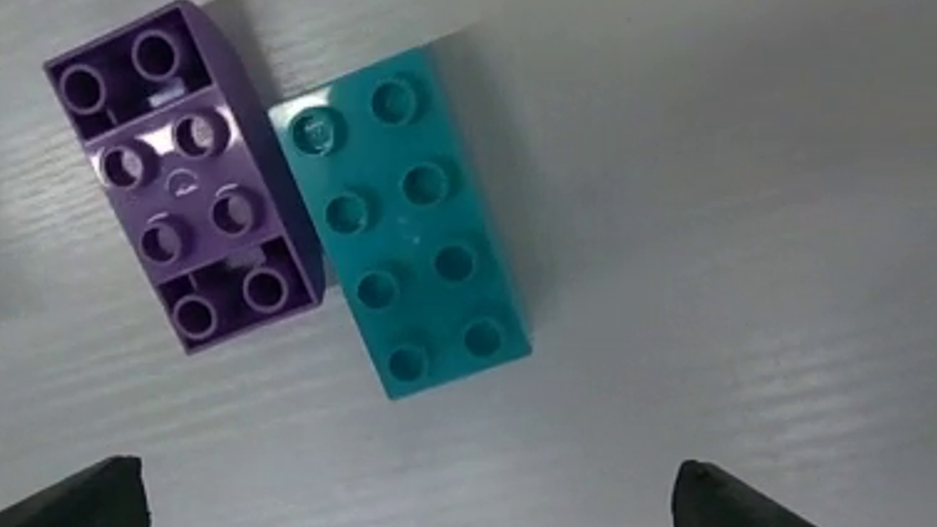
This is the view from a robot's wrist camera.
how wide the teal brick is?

It's about 0.032 m across.

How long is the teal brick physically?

0.062 m.

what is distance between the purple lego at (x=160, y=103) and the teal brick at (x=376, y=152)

Looks like 0.044 m.

